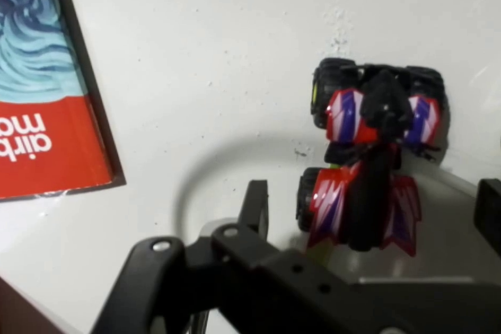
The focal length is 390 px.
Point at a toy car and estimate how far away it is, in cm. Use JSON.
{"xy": [377, 102], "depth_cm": 14.0}
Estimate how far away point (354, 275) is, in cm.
22.1
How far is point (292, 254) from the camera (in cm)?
9.8
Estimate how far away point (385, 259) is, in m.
0.22
